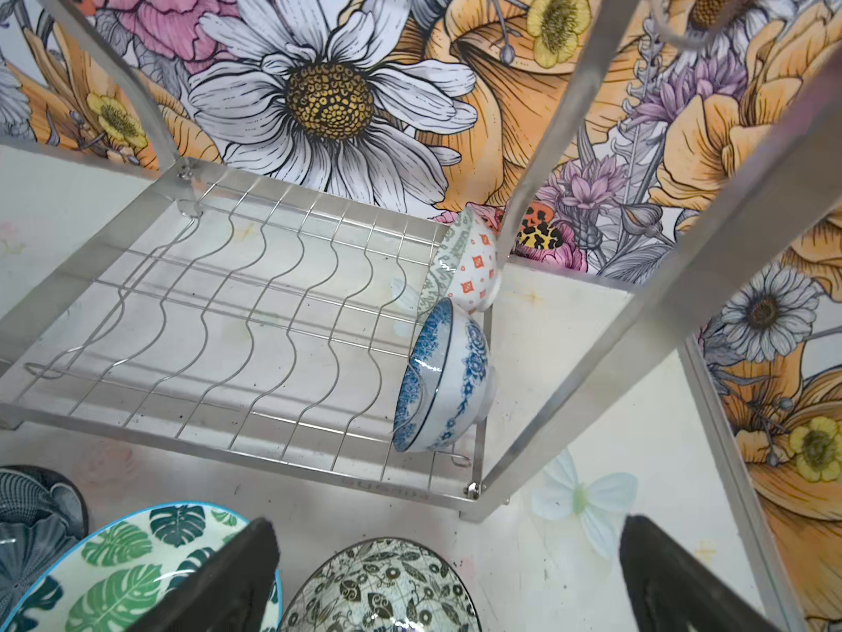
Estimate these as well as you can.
Input: which way does the grey-green patterned bowl at (x=387, y=584) need to move to get to the green-patterned bowl at (x=117, y=573)? left or right?
Output: left
Input: Say whether the blue floral bowl at (x=446, y=391) appears up or down from the green-patterned bowl at (x=117, y=573) in the image.
Output: up
Input: In which vertical direction within the image would the gripper move away from the grey-green patterned bowl at (x=387, y=584)?
Output: up
Input: So in this shot, is the green-patterned bowl at (x=117, y=573) right or left of the blue floral bowl at (x=446, y=391)?
Output: left
